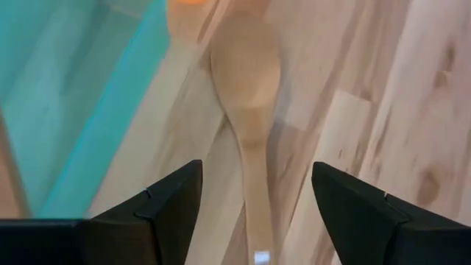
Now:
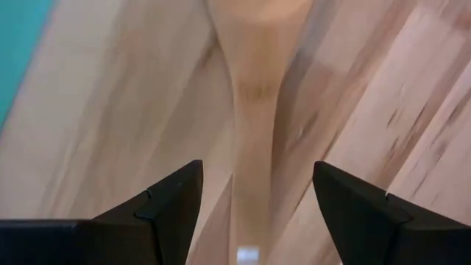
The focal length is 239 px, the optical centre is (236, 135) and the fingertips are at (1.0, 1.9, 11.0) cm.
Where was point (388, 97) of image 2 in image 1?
[334, 141]
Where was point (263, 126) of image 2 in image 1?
[259, 166]
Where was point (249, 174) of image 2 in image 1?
[255, 199]
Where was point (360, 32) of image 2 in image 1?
[308, 106]
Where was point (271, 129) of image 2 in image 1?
[264, 167]
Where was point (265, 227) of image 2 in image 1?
[271, 236]
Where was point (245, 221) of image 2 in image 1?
[256, 234]
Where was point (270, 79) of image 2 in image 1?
[260, 136]
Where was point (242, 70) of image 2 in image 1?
[243, 132]
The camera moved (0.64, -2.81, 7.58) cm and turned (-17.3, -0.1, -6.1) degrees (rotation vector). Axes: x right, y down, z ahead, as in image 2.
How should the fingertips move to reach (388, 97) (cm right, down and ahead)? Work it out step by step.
Same point in image 1: (334, 141)
Lens distortion: small
Without the rotation = (334, 141) rotated by (17.3, 0.1, 6.1) degrees = (340, 78)
Parallax in x = 340 - 388 = -48 px
Pixels from centre = 340 - 236 = 104 px
Depth = (focal length * move right - pixels from centre * move ahead) / parallax = (239 * 0.64 - 104 * 7.58) / (-48) = (152.96 - 788.32) / (-48) = -635.36 / (-48) = 13.2 cm
Right of the camera = (x - centre x) * depth / focal length = (388 - 236) * 13.2 / 239 = 8.4 cm
Down from the camera = (y - centre y) * depth / focal length = (97 - 135) * 13.2 / 239 = -2.1 cm
Offset = (right, down, depth) - fingertips = (8.4, -2.1, 13.2) - (1.0, 1.9, 11.0) = (7.4, -4.0, 2.2) cm
Between the fingers? no
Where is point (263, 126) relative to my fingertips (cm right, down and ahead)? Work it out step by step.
Same point in image 1: (259, 166)
Lens distortion: small
Without the rotation = (259, 166) rotated by (17.3, 0.1, 6.1) degrees = (260, 96)
Parallax in y = 96 - 126 = -30 px
Pixels from centre = 96 - 135 = -39 px
Depth = (focal length * move down - pixels from centre * move ahead) / parallax = (239 * (-2.81) - (-39) * 7.58) / (-30) = (-671.59 - (-295.62)) / (-30) = -375.97 / (-30) = 12.5 cm
Right of the camera = (x - centre x) * depth / focal length = (263 - 236) * 12.5 / 239 = 1.4 cm
Down from the camera = (y - centre y) * depth / focal length = (126 - 135) * 12.5 / 239 = -0.5 cm
Offset = (right, down, depth) - fingertips = (1.4, -0.5, 12.5) - (1.0, 1.9, 11.0) = (0.4, -2.4, 1.5) cm
Between the fingers? no
